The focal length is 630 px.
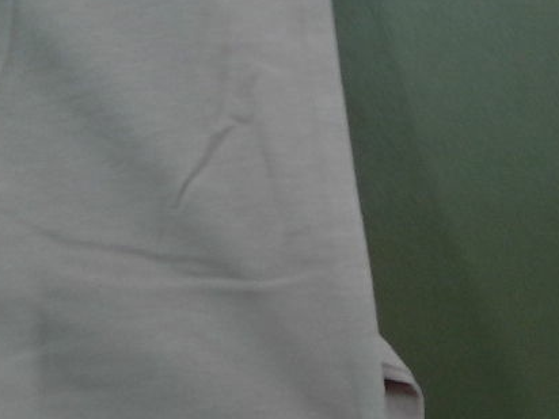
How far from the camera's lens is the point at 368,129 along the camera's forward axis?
0.576 feet

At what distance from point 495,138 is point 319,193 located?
5.2cm

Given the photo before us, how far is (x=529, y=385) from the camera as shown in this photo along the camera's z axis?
0.171 meters

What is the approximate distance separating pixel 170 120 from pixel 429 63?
75 millimetres

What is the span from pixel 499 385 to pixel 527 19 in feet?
0.338

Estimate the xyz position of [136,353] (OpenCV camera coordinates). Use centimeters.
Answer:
(-3.9, 3.9, 17.6)

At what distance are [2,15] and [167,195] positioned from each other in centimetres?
7.3

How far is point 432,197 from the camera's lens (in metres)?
0.174

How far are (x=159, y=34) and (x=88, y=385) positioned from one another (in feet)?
0.328

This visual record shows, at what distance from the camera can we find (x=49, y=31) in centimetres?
18.4

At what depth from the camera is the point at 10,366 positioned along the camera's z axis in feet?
0.608

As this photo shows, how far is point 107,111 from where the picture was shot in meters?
0.181

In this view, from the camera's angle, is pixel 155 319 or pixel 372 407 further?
pixel 155 319

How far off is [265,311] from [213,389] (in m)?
0.025

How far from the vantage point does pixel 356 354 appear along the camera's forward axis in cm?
15.8

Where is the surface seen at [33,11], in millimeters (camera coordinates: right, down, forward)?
(-71, -57, 185)

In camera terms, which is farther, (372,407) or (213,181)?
(213,181)

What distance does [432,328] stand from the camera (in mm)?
174

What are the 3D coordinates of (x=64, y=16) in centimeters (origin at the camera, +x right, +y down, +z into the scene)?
(-6.2, -5.5, 18.3)

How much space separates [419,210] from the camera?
0.174m
